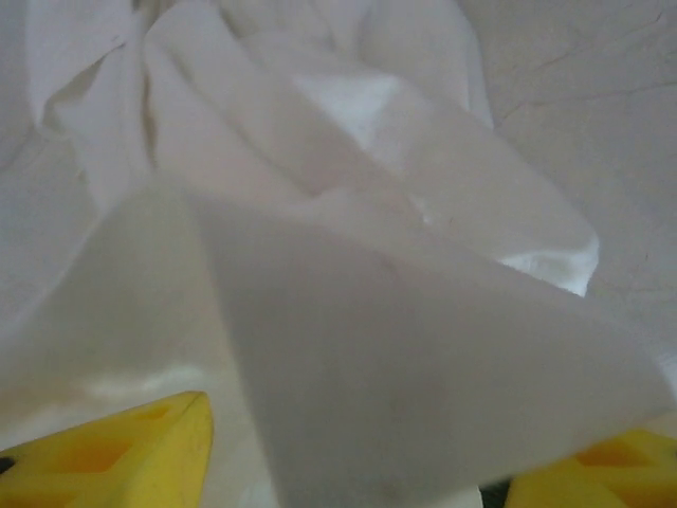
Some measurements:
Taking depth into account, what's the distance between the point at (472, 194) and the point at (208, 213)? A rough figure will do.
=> 11 centimeters.
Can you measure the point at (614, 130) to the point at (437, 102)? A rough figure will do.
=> 8 centimeters.
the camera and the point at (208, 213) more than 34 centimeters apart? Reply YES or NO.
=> NO.
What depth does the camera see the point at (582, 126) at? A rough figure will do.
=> 19 centimeters.
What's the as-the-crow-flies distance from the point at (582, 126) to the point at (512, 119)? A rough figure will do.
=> 3 centimeters.
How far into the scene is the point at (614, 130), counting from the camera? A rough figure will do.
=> 19 centimeters.
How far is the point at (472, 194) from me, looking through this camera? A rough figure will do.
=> 17 centimeters.
